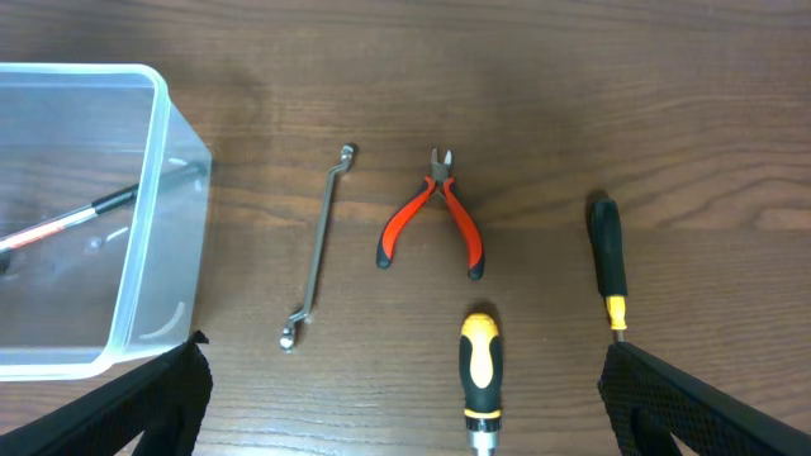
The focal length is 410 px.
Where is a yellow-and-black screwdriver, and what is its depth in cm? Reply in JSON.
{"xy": [479, 341], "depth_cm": 27.5}
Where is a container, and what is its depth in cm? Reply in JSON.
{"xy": [99, 280], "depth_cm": 31.3}
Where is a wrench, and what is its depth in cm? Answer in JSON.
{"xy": [288, 335], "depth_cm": 29.5}
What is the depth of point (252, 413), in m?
0.290
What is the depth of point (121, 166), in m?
0.339
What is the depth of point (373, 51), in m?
0.374
